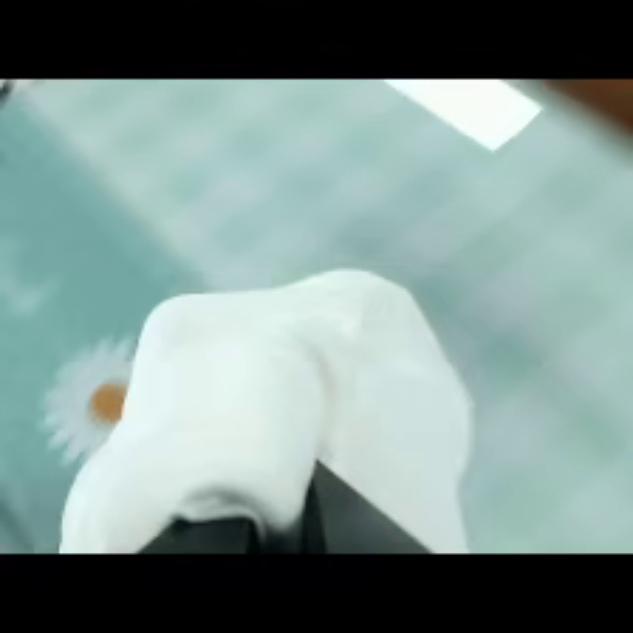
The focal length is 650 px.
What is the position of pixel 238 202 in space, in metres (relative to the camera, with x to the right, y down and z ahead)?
(-0.032, -0.133, 0.575)

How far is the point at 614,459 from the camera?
43.8cm

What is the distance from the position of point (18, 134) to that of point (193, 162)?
0.19 m

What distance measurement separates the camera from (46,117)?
65.9 centimetres

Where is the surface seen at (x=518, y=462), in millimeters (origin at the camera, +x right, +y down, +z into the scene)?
(169, 77, 451)

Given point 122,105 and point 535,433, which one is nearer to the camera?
point 535,433

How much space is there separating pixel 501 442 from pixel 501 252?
15.3cm

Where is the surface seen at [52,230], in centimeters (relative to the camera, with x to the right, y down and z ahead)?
(-20.8, -11.3, 60.5)

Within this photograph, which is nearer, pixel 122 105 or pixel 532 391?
pixel 532 391

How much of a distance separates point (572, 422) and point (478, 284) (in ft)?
0.41

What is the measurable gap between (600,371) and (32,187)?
1.714 ft

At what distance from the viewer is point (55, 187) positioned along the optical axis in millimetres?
620

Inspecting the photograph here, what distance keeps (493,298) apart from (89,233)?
359mm

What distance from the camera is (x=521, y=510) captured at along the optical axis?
44.1 cm

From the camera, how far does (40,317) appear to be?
575 mm

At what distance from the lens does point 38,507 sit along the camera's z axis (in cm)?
52.5

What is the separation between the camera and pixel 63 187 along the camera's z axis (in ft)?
2.03

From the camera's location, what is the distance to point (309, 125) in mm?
595

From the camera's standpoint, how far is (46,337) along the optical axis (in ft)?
1.86

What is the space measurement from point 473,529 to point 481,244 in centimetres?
22.2
